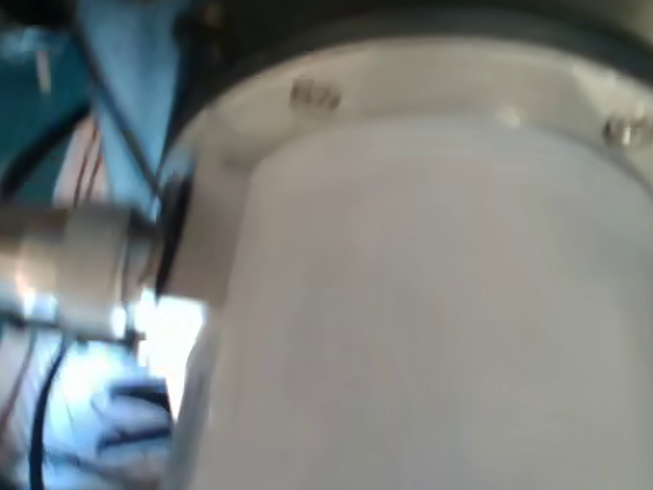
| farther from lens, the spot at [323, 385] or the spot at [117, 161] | the spot at [117, 161] |
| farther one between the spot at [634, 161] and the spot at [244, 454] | the spot at [634, 161] |
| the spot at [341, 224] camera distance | 162 mm |
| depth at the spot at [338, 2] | 170 mm |
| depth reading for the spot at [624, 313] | 160 mm |
